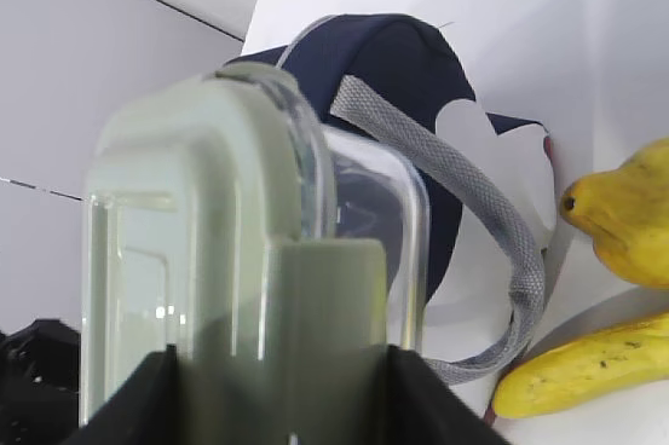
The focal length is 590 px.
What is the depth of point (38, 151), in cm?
112.2
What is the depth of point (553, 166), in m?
0.397
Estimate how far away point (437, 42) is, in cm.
29.3
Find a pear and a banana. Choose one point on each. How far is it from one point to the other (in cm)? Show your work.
Pear: pixel (618, 207), depth ≈ 28.3 cm
Banana: pixel (622, 356), depth ≈ 29.7 cm
Offset in the image plane ≈ 7.3 cm
Depth offset = 29.7 − 28.3 = 1.4 cm
Straight-line distance = √(offset in the image plane² + depth offset²) = √(7.3² + 1.4²) = 7.4 cm
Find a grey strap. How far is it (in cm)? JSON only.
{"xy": [358, 104], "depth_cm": 24.1}
